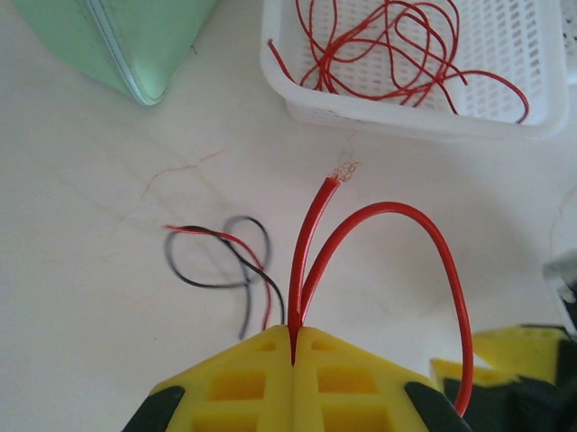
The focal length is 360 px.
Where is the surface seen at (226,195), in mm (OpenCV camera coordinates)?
(-60, -19, 340)

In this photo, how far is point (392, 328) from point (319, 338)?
0.284 metres

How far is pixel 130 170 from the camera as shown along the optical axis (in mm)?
329

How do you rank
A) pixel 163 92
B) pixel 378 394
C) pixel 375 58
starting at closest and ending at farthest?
pixel 378 394 < pixel 163 92 < pixel 375 58

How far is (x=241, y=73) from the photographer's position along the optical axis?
1.206ft

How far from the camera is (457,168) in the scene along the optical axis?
1.278ft

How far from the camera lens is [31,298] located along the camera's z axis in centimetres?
29.4

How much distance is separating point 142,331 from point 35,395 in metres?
0.092

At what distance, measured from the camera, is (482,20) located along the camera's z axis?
0.388m

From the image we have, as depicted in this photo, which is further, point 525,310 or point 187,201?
point 525,310

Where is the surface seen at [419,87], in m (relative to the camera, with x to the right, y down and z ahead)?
(0.146, -0.143, 0.393)

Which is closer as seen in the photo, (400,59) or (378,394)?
(378,394)

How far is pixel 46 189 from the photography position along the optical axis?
31.3 cm

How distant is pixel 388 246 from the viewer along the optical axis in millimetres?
357

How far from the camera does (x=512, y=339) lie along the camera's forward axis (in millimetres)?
242

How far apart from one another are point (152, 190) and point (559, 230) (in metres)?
0.439

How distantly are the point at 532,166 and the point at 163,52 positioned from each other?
0.411 meters
